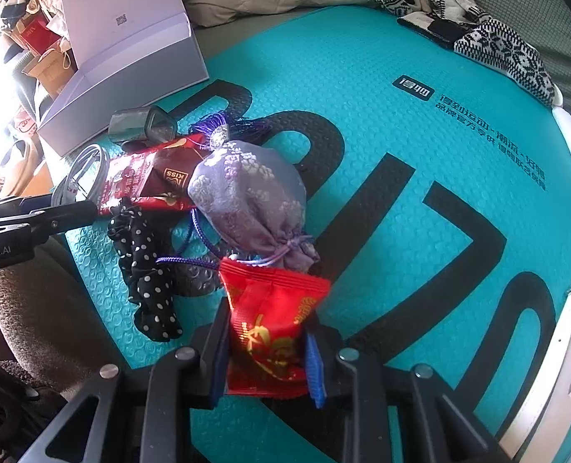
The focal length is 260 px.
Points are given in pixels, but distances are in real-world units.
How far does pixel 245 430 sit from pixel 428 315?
0.120 metres

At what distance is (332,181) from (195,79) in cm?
20.7

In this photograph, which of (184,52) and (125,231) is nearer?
(125,231)

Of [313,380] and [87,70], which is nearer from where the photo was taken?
[313,380]

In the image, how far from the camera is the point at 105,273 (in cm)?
15.7

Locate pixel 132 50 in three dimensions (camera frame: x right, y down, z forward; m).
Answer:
(-0.268, -0.336, 0.315)

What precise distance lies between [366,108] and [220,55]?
22.3cm

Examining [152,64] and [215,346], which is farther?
[152,64]

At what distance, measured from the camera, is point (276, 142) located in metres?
0.191

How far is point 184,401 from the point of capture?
0.056 metres

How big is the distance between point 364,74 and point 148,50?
1.260 feet

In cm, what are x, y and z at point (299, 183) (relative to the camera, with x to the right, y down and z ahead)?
(0.8, -2.5, 13.2)

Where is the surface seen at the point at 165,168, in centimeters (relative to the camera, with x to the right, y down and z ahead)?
(-7.5, -4.1, 14.6)

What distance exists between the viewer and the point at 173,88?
0.240m

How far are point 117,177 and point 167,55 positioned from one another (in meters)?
0.155

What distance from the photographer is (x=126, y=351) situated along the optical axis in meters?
0.130

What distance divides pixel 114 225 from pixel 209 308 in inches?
3.15

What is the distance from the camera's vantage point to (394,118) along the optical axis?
19.1cm

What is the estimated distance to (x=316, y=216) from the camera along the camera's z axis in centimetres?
16.0

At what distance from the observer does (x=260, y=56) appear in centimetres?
26.2

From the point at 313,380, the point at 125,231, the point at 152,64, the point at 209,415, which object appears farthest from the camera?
the point at 152,64

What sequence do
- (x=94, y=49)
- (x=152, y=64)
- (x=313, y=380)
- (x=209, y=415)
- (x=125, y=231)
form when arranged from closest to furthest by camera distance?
(x=313, y=380)
(x=209, y=415)
(x=125, y=231)
(x=152, y=64)
(x=94, y=49)

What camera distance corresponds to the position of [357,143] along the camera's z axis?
18.2 centimetres
